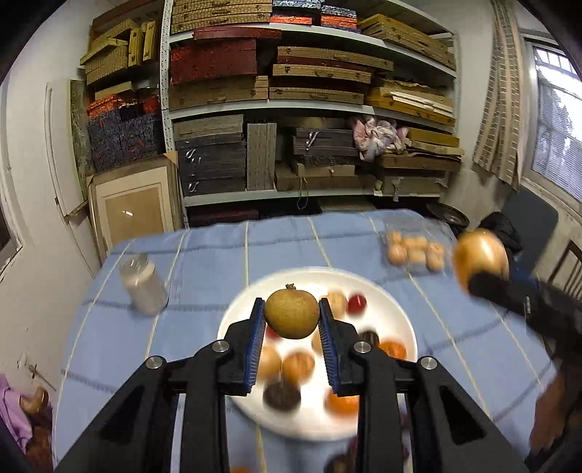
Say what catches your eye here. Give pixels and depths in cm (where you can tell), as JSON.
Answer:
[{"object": "metal can", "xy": [144, 287], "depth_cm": 27.7}, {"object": "small round yellow-brown fruit", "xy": [291, 317], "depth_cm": 10.7}, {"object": "dark chair", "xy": [527, 222]}, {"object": "white plate", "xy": [398, 317], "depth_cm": 28.6}]

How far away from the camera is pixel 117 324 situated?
276mm

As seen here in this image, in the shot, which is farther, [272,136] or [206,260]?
[272,136]

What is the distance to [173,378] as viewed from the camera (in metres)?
0.063

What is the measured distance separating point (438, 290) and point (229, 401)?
0.400m

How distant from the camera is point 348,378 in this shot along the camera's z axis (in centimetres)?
6.6

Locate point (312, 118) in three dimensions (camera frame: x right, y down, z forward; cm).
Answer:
(11.3, -72.7, 111.0)

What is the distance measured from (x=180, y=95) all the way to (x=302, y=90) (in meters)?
0.639

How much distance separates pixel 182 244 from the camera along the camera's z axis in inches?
18.60

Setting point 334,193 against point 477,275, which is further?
point 334,193

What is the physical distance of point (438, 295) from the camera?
1.150ft

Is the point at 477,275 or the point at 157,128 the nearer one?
the point at 477,275

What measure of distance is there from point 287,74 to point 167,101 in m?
0.646

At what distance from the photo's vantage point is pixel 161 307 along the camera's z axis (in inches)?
12.47

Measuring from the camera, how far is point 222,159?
1129mm

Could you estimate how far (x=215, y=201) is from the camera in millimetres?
1243

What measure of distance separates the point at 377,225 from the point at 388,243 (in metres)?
0.112

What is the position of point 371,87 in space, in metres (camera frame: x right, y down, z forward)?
(0.493, -1.007, 1.075)
